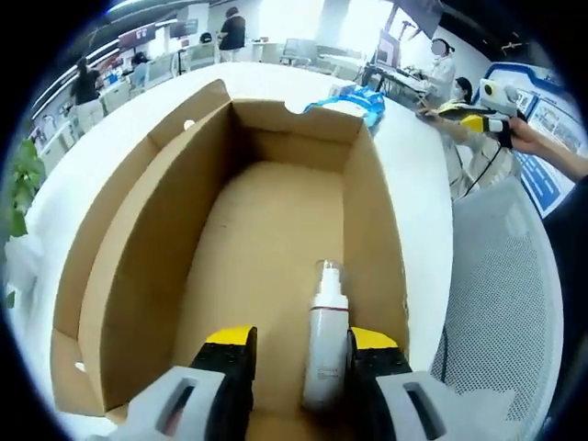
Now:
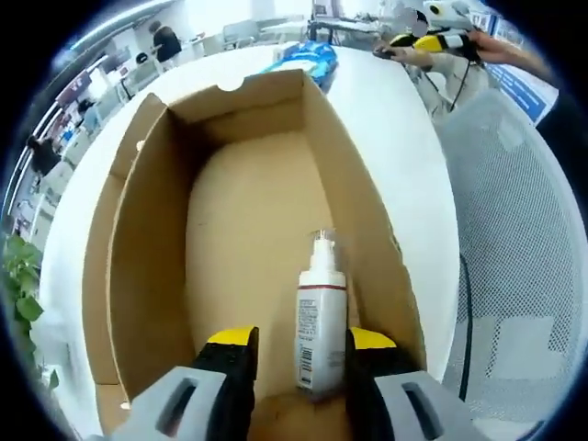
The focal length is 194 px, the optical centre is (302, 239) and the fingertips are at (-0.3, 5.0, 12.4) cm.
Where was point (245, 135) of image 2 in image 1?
[288, 158]
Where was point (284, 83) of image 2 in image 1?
[343, 125]
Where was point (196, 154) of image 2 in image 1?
[235, 158]
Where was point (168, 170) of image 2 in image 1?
[210, 162]
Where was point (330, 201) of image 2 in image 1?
[346, 240]
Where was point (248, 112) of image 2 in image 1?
[299, 138]
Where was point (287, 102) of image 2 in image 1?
[337, 143]
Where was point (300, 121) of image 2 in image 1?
[343, 165]
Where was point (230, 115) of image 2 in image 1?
[283, 134]
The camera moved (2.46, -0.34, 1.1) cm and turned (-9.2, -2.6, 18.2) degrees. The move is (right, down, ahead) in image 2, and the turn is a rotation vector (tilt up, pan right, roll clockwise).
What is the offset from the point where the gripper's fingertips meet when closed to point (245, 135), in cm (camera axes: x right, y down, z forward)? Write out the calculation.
Match in image 1: (288, 158)
Lens distortion: too large to triangulate
Depth by eye ≈ 20.5 cm
Right of the camera ≈ -6.9 cm
Down from the camera ≈ -12.6 cm
Offset = (right, down, depth) - fingertips = (-6.9, -12.6, 20.5) - (-0.3, 5.0, 12.4) = (-6.6, -17.6, 8.1) cm
Between the fingers? no
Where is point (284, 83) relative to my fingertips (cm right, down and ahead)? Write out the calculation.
Match in image 1: (343, 125)
Lens distortion: too large to triangulate
Depth by eye ≈ 14.8 cm
Right of the camera ≈ -1.9 cm
Down from the camera ≈ -15.7 cm
Offset = (right, down, depth) - fingertips = (-1.9, -15.7, 14.8) - (-0.3, 5.0, 12.4) = (-1.6, -20.7, 2.4) cm
Between the fingers? no
